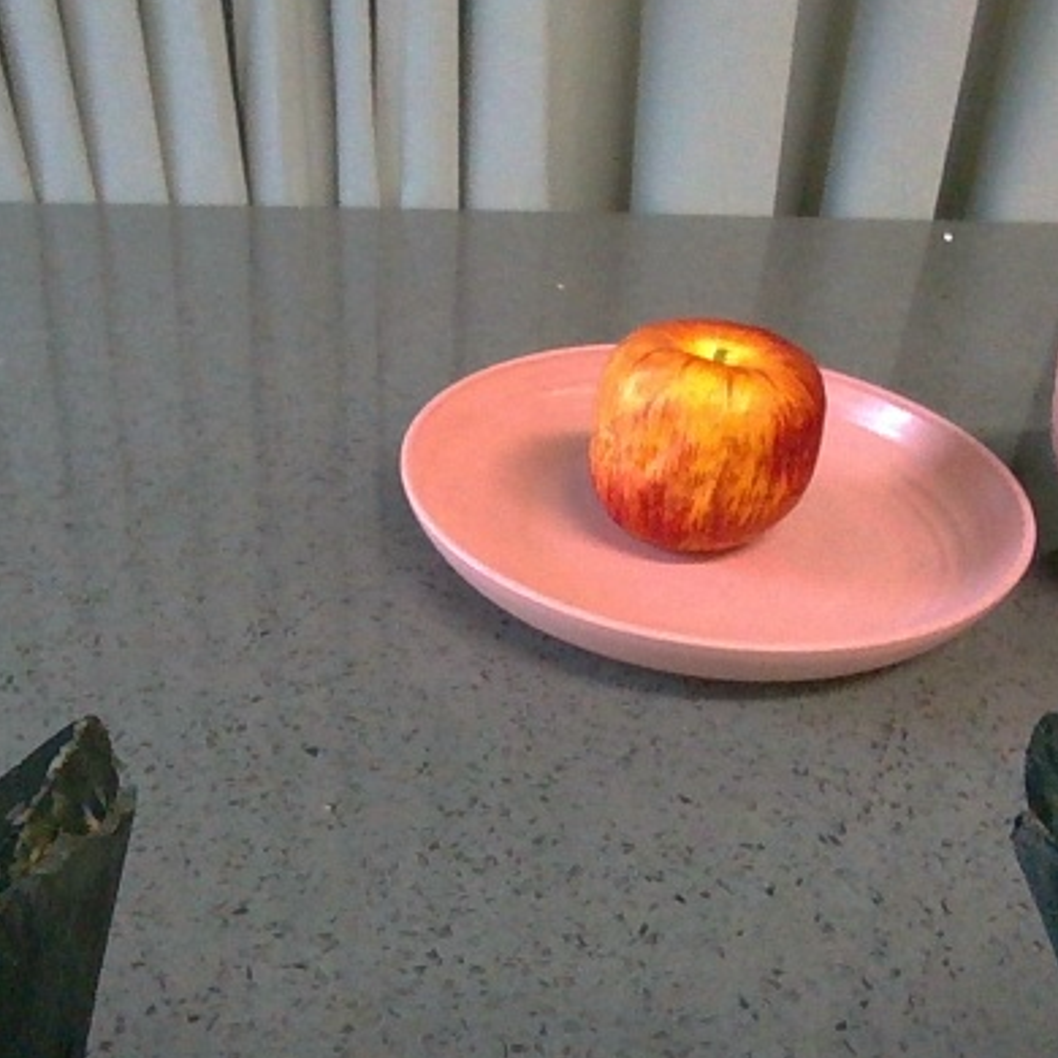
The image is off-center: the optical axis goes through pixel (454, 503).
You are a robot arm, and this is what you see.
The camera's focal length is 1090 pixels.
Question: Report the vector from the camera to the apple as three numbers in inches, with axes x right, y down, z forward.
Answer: (2.8, -0.7, 11.9)

